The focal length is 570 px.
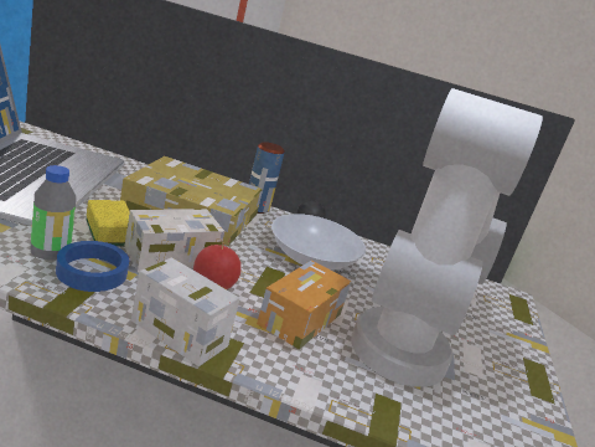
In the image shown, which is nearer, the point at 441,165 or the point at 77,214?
the point at 441,165

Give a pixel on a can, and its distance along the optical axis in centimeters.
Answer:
(267, 173), 108.6 centimeters

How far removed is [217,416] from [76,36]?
1.140m

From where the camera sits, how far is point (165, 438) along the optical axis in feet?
5.208

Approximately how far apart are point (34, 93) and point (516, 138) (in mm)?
1332

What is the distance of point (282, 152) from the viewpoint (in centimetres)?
108.2

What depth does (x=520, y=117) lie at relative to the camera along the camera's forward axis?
686mm

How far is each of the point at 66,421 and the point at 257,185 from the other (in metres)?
0.940

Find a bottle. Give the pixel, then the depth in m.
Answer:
[52,214], 0.773 m

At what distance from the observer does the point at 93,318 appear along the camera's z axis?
715 mm

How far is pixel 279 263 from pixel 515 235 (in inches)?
26.69

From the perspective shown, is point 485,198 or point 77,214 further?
point 77,214

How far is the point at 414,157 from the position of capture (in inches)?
53.22

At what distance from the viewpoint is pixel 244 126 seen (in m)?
1.425

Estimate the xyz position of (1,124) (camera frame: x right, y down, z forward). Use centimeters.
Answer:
(-57.5, -19.2, 109.0)

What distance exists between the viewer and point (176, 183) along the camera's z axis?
1.014 metres

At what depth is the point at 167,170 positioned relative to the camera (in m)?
1.055

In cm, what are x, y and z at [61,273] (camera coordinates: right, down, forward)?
(-31.7, 6.7, 76.1)
